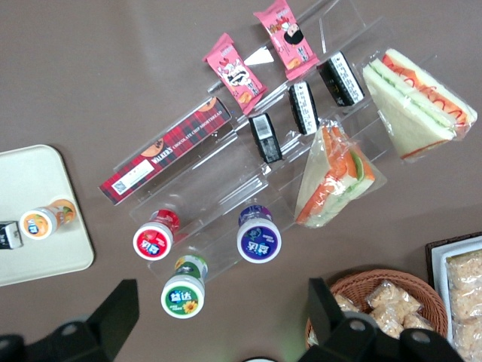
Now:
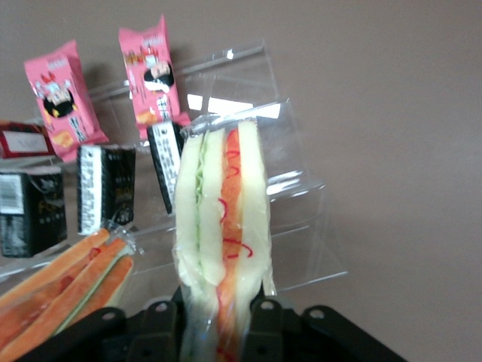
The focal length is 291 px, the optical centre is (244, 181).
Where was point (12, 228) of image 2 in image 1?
[268, 146]
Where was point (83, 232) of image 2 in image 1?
[308, 133]
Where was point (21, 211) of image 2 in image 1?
[271, 134]
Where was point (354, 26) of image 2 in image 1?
out of view
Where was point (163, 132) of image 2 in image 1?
[338, 59]
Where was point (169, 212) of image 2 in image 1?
[348, 104]
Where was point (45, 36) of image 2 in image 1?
[187, 40]
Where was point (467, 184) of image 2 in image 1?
out of view
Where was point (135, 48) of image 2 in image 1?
[273, 22]
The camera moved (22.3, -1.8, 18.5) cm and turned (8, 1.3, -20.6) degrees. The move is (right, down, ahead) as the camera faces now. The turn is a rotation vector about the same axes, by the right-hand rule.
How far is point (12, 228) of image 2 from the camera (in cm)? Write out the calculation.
Match in image 1: (268, 146)
Lens distortion: small
Without the rotation = (268, 146) rotated by (-8, -1.3, 20.6) degrees = (265, 195)
Shift in x = 265 - 12 = 253 px
Pixels from centre = 265 - 244 = 21 px
Depth = (focal length × move right - pixels from centre × move ahead) / shift = (291 × 22.3 - 21 × 18.5) / 253 = (6489.3 - 388.5) / 253 = 6100.8 / 253 = 24.1 cm
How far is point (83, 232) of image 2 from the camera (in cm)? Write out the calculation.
Match in image 1: (308, 133)
Lens distortion: small
Without the rotation = (308, 133) rotated by (-8, -1.3, 20.6) degrees = (306, 197)
Shift in x = 306 - 83 = 223 px
Pixels from centre = 306 - 244 = 62 px
Depth = (focal length × move right - pixels from centre × move ahead) / shift = (291 × 22.3 - 62 × 18.5) / 223 = (6489.3 - 1147) / 223 = 5342.3 / 223 = 24.0 cm
